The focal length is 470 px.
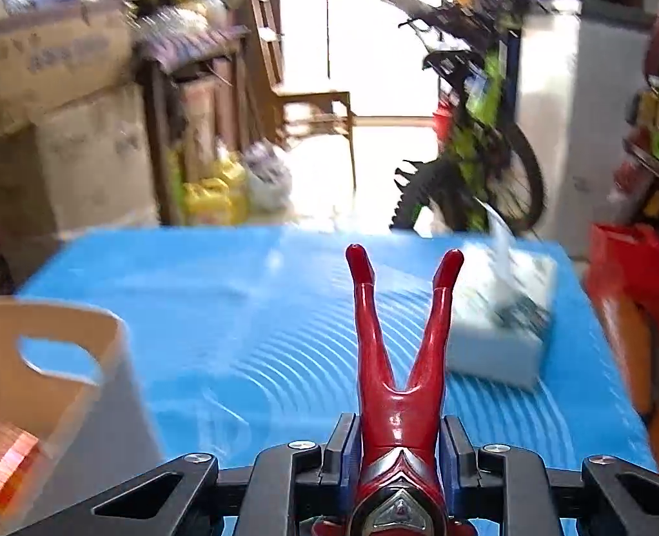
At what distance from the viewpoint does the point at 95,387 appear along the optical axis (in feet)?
0.705

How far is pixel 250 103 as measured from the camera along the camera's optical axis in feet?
6.775

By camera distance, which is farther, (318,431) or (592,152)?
(592,152)

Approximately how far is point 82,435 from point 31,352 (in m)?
0.321

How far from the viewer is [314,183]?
7.128 ft

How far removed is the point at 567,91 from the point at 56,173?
4.541ft

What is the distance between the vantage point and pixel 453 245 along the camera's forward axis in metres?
0.577

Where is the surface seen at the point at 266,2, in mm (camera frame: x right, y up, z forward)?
(-313, 1178, 1910)

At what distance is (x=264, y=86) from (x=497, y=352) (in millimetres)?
1899

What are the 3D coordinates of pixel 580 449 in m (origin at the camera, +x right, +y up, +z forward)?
(0.177, -0.128, 0.293)

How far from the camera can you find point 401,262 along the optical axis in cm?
54.7

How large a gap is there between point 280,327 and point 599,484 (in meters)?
0.398

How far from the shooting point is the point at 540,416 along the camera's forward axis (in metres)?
0.326

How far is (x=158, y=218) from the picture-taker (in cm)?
136.6

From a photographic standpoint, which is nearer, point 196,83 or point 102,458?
point 102,458

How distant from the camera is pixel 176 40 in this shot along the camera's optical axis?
125.9cm

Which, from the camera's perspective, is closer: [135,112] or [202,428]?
[202,428]

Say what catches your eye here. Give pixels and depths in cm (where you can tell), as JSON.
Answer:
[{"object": "tissue box", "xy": [507, 329], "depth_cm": 33.9}, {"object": "bin", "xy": [100, 362]}, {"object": "blue mat", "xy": [274, 317], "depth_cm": 47.2}]
